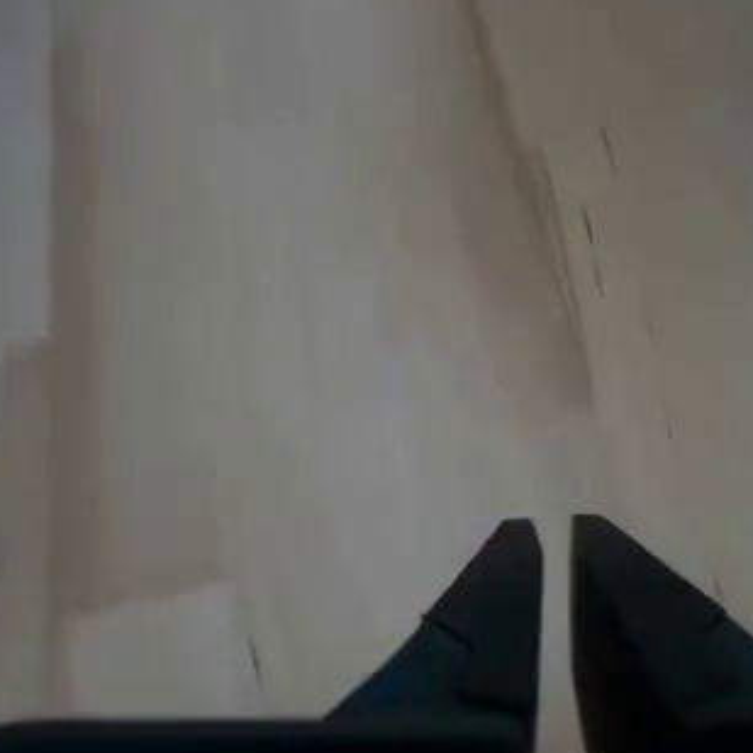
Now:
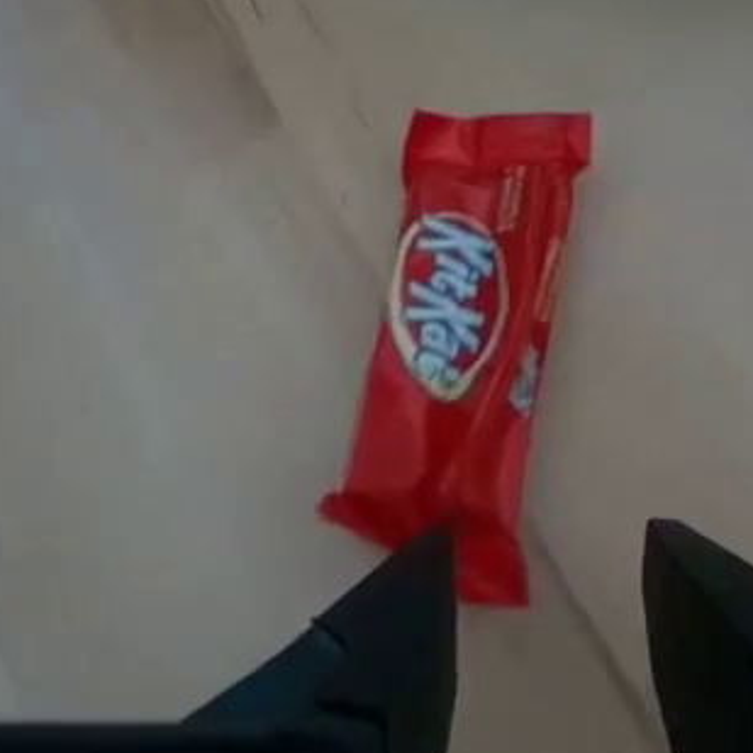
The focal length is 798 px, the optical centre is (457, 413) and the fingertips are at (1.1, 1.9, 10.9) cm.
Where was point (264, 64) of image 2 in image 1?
[594, 343]
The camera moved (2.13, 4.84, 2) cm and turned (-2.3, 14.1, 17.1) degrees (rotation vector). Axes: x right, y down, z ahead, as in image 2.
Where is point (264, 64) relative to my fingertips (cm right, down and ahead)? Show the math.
Match in image 1: (594, 343)
Lens distortion: small
Corrected for the turn = (594, 343) rotated by (2.3, -14.1, -17.1) degrees = (368, 304)
Disparity in y = 304 - 64 = 240 px
Pixels from centre = 304 - 413 = -109 px
Depth = (focal length × move down - pixels from centre × move ahead) / disparity = (798 × 4.84 - (-109) × 2) / 240 = (3862.32 - (-218)) / 240 = 4080.32 / 240 = 17.0 cm
Right of the camera = (x - centre x) × depth / focal length = (264 - 457) × 17.0 / 798 = -4.1 cm
Down from the camera = (y - centre y) × depth / focal length = (64 - 413) × 17.0 / 798 = -7.4 cm
From the fingertips = (right, down, depth) - fingertips = (-4.1, -7.4, 17.0) - (1.1, 1.9, 10.9) = (-5.2, -9.3, 6.1) cm
Would the fingertips close on that exact spot? no
